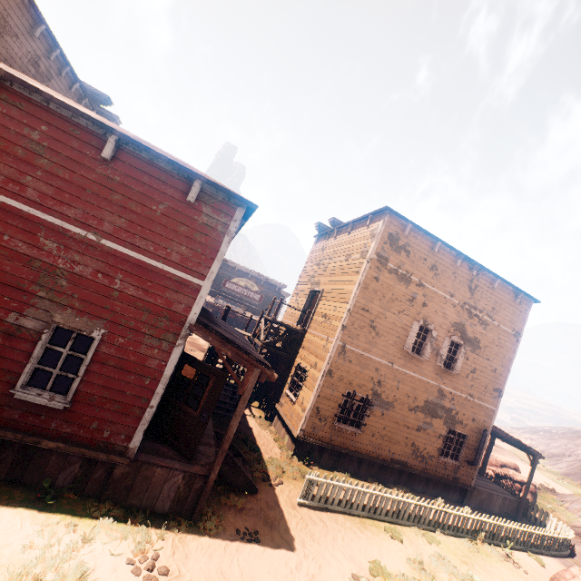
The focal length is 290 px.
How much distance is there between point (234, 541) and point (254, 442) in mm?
4987

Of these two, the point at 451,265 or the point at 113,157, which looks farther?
the point at 451,265

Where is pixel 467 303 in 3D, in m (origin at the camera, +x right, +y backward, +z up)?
(8.61, -14.17, -0.64)

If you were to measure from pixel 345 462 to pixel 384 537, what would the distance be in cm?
356

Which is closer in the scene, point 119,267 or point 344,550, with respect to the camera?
point 119,267

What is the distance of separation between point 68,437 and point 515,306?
1878cm

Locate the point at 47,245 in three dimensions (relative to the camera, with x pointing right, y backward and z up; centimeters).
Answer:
(-475, -568, 88)

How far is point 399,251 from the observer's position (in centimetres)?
1292

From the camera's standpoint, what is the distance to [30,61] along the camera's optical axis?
1026 cm

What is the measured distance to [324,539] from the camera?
778cm

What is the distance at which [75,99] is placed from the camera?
13.4 m

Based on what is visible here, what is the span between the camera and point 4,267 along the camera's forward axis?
548 centimetres

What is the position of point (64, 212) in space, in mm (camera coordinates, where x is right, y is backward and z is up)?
(-4468, -5754, 1537)

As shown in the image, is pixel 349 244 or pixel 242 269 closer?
pixel 349 244

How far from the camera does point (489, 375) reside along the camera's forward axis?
14.7 meters

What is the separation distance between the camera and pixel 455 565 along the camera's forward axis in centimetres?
905

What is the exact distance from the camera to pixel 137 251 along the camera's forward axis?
616 cm

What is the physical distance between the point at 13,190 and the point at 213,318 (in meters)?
6.05

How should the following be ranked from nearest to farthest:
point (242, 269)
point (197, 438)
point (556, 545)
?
1. point (197, 438)
2. point (556, 545)
3. point (242, 269)

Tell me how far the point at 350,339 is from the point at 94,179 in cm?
1008

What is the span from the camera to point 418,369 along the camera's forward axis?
13367 mm

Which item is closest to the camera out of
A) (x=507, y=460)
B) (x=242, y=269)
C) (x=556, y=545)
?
(x=556, y=545)

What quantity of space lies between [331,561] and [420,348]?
9046 mm
